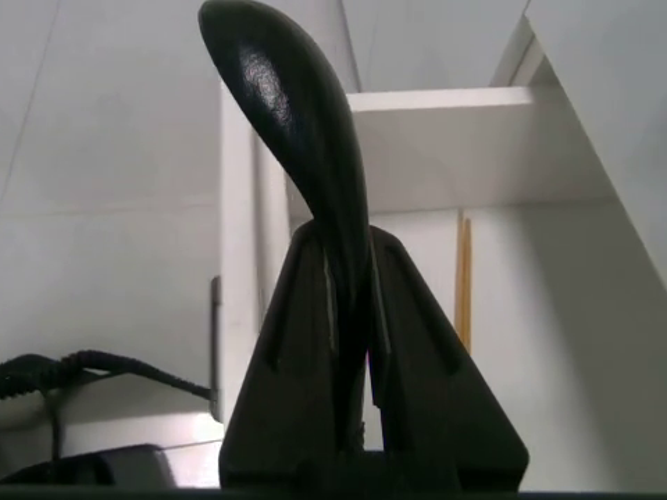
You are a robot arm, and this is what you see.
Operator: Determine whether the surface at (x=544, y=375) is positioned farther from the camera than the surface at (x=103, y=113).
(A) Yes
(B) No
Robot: B
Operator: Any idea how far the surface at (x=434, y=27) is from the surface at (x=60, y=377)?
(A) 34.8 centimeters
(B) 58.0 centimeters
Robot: B
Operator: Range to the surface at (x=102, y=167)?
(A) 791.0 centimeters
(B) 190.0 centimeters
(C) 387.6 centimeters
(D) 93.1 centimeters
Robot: D
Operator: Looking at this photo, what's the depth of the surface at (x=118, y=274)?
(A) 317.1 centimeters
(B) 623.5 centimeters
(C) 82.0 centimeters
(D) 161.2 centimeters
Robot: C
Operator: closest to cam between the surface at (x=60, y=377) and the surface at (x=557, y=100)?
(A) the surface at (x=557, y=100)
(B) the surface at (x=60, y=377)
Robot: A
